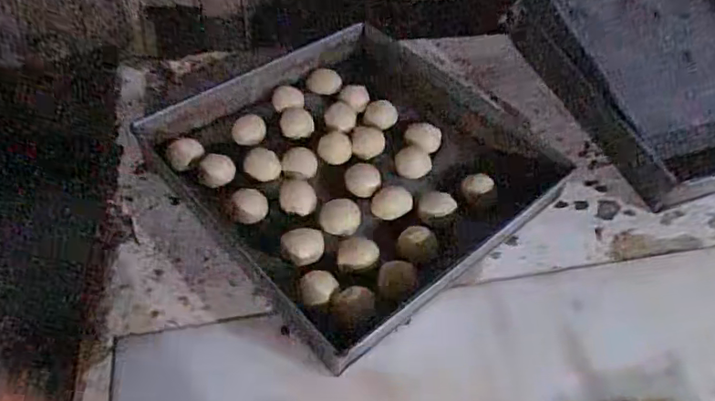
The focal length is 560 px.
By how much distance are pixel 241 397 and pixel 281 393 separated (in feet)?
0.132

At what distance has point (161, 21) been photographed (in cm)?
127.8

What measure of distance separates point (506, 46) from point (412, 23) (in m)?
0.470

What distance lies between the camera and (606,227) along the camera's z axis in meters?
0.717

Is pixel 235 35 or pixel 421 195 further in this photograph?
pixel 235 35

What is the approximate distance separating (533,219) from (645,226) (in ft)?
0.477

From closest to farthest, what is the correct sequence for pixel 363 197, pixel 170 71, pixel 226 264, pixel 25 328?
1. pixel 25 328
2. pixel 226 264
3. pixel 363 197
4. pixel 170 71

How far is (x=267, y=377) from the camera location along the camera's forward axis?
570mm

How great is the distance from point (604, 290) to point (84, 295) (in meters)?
0.590

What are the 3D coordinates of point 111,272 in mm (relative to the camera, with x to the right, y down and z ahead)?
(-273, 80, 623)

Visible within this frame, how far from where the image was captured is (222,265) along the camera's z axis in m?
0.648

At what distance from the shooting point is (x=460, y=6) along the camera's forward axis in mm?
1333

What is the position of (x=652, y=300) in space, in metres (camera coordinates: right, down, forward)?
(0.346, 0.117, 0.658)

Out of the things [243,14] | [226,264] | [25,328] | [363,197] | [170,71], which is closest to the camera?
[25,328]

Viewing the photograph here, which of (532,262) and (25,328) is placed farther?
(532,262)

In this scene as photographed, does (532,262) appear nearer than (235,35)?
Yes

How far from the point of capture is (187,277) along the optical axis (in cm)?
63.4

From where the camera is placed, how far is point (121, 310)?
59.8cm

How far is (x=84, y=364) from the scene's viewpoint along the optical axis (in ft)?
1.815

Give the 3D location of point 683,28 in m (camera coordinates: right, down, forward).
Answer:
(0.543, -0.286, 0.932)

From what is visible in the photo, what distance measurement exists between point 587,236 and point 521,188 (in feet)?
0.334

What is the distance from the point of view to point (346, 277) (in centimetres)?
62.0

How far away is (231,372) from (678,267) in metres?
0.540
